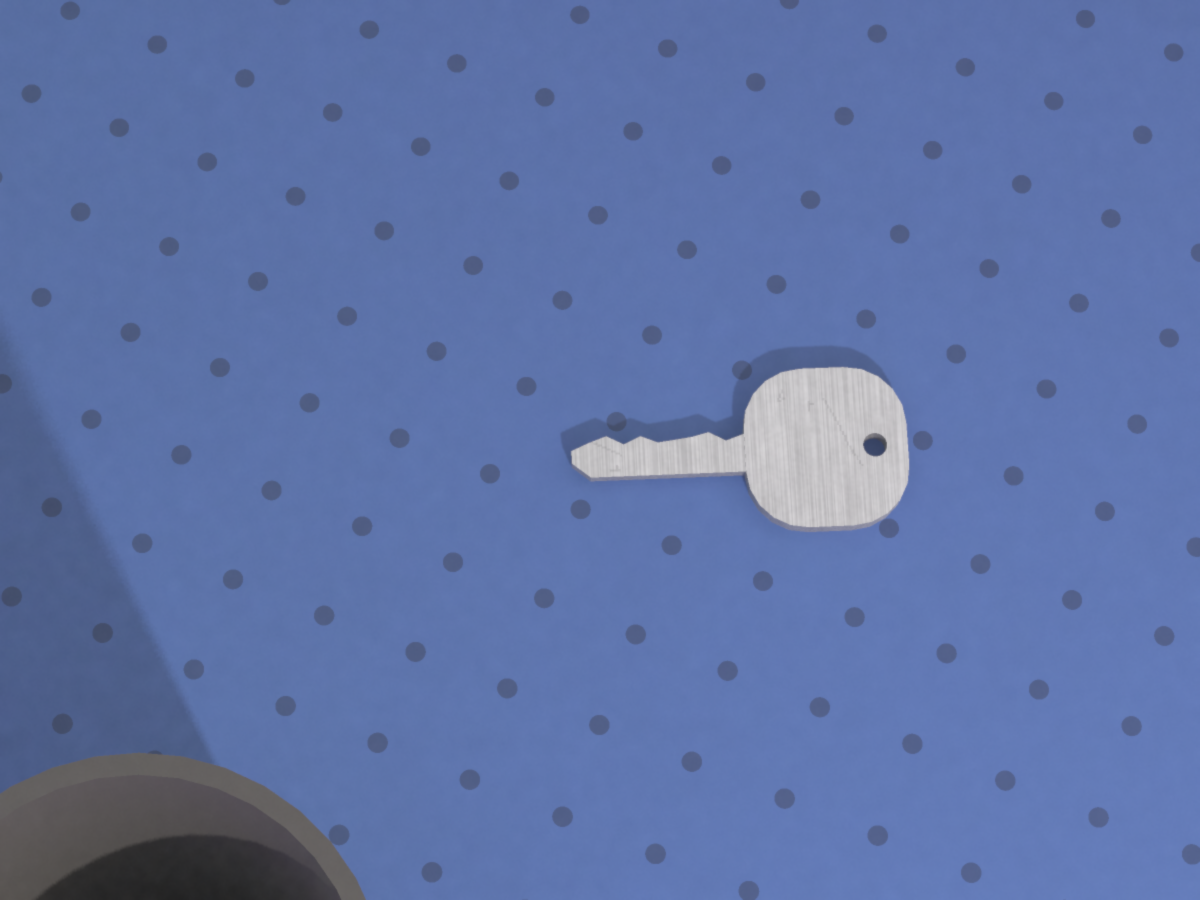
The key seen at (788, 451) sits 572 mm from the camera.
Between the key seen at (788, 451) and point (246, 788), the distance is 138 mm.
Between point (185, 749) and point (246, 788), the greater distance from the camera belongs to point (185, 749).
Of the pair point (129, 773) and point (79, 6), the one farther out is point (79, 6).
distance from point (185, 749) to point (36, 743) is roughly 24 mm
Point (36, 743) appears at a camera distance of 560 mm.
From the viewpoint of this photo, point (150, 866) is 514 mm away.
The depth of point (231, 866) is 508 mm.
